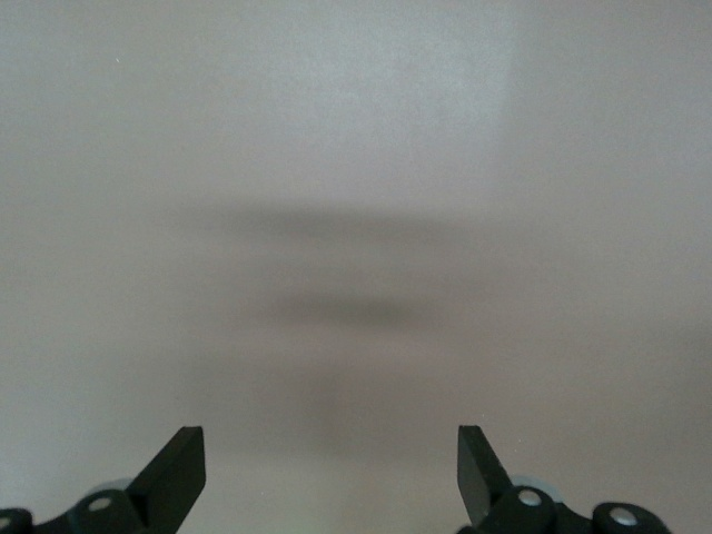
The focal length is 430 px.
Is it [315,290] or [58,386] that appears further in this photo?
[58,386]

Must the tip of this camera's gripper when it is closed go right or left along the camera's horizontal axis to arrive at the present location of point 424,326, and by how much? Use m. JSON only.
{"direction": "right", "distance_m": 0.085}

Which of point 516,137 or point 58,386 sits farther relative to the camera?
point 58,386

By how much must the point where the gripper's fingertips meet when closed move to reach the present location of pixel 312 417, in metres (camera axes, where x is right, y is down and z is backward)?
(-0.049, 0.119, -0.370)

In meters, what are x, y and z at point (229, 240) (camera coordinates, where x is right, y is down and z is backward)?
(-0.141, -0.034, -0.468)

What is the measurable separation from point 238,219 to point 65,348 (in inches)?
10.69

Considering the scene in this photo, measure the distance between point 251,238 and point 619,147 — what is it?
391 mm

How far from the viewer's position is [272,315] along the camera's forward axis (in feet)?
1.618

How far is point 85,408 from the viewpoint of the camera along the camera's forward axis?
0.535 m

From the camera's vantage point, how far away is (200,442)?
5.93 inches

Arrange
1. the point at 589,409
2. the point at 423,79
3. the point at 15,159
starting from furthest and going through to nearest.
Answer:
the point at 589,409 > the point at 15,159 > the point at 423,79

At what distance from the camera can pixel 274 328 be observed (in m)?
0.498

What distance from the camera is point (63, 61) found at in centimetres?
41.6

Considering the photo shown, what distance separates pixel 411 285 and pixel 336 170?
14.8 centimetres

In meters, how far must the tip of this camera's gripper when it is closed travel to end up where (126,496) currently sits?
0.074

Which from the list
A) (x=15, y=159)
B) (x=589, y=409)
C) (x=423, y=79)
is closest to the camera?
(x=423, y=79)

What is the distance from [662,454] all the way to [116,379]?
0.690 metres

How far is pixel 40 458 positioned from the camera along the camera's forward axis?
1.835 feet

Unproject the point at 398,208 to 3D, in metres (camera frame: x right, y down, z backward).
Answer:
(0.041, -0.067, -0.455)

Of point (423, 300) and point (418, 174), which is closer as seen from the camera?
point (418, 174)

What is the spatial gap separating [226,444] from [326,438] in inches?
5.08

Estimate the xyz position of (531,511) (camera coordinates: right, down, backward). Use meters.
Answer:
(0.040, 0.056, -0.099)

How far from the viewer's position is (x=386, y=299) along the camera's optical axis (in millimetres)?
485

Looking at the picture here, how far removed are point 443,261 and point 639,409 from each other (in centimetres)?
31.4

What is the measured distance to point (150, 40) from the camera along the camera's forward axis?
16.10 inches

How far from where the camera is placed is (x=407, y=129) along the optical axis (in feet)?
1.413

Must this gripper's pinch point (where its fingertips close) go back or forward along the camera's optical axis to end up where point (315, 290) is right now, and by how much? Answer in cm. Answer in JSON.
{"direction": "forward", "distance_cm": 31.9}
